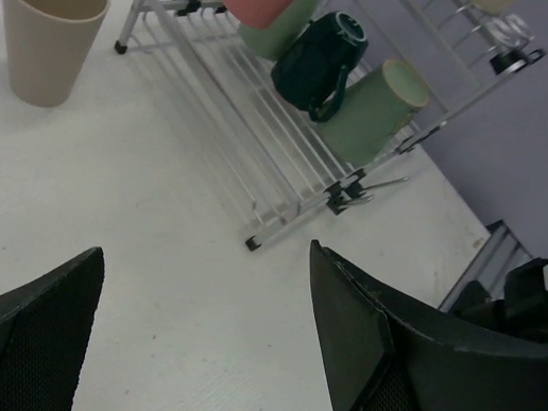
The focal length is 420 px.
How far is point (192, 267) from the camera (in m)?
0.43
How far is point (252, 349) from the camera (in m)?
0.41
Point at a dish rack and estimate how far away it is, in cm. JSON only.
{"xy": [221, 124], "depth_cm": 54.2}
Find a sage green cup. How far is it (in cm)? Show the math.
Position in the image: (375, 108)
Opposite edges: (334, 152), (412, 68)
Size in pixels = √((412 - 334)² + (152 - 68)²) = 115 px
Real size ≈ 14.0 cm
Distance = focal length · real size / size in pixels = 420 · 14.0 / 115 = 51.1 cm
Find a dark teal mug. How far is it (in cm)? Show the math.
Position in the image: (322, 61)
Opposite edges: (294, 104), (354, 21)
Size in pixels = √((354 - 294)² + (104 - 21)²) = 102 px
Real size ≈ 12.2 cm
Distance = focal length · real size / size in pixels = 420 · 12.2 / 102 = 50.2 cm
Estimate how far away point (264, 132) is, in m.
0.57
